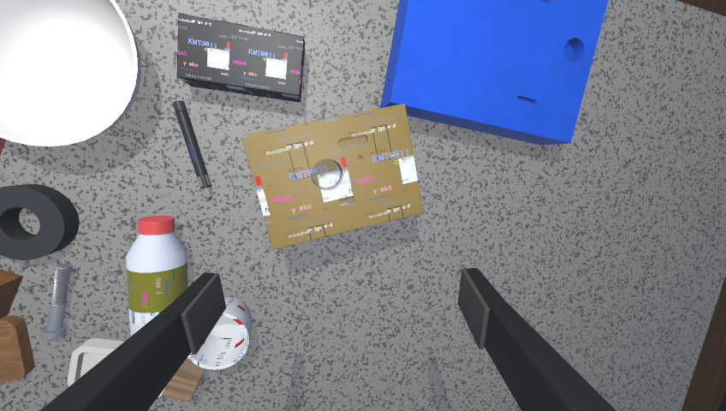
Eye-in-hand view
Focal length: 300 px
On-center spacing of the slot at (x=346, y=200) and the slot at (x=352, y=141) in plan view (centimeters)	5.3 centimeters
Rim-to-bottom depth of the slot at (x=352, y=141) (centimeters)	0.4 centimeters
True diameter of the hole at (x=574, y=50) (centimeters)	2.5 centimeters
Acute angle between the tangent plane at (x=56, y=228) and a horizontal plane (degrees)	0 deg
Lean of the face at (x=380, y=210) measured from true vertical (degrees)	90 deg
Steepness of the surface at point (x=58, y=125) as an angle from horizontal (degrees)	49 deg
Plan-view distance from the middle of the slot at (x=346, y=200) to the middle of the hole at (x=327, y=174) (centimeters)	2.9 centimeters
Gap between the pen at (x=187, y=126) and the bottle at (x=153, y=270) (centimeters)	3.7 centimeters
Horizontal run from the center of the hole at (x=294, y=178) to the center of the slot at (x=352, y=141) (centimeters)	6.1 centimeters
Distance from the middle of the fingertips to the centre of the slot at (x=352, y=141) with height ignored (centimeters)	7.3 centimeters
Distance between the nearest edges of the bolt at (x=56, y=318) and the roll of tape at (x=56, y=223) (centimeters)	1.3 centimeters
